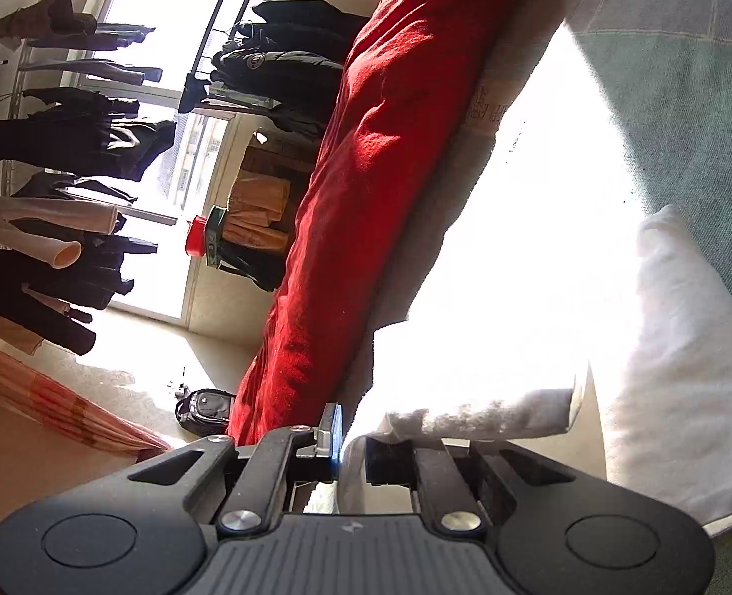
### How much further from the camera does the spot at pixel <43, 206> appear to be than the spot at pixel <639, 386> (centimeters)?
The spot at pixel <43, 206> is farther from the camera than the spot at pixel <639, 386> by 112 centimeters.

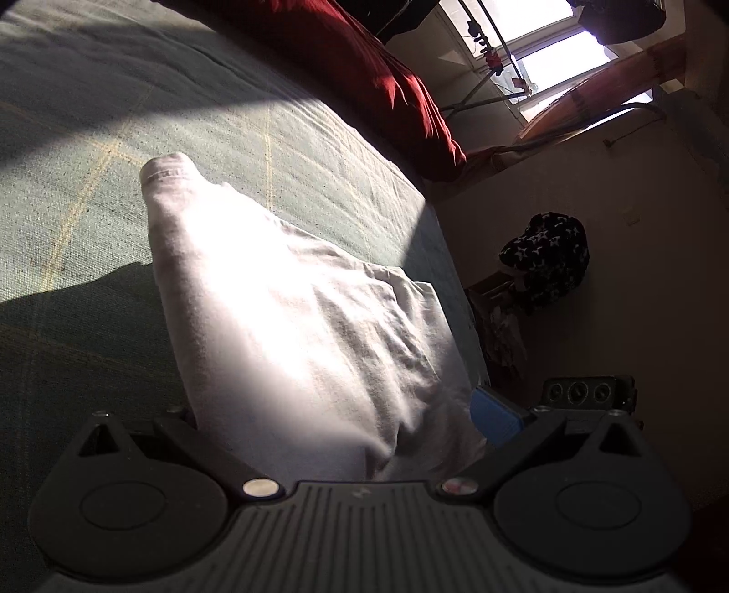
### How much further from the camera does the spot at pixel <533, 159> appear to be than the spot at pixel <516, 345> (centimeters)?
The spot at pixel <533, 159> is farther from the camera than the spot at pixel <516, 345> by 43 centimeters.

